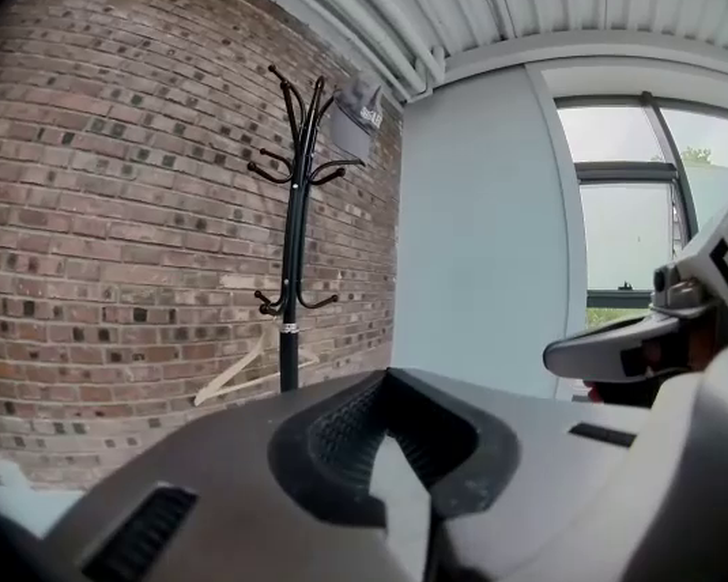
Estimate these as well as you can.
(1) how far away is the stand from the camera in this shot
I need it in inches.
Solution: I'd estimate 20 inches.
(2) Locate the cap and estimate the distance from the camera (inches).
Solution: (354, 123), 15 inches
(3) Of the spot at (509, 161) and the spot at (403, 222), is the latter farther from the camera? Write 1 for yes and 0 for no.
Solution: 1
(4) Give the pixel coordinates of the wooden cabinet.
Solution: I'd need a view that shows the wooden cabinet, and this one doesn't.
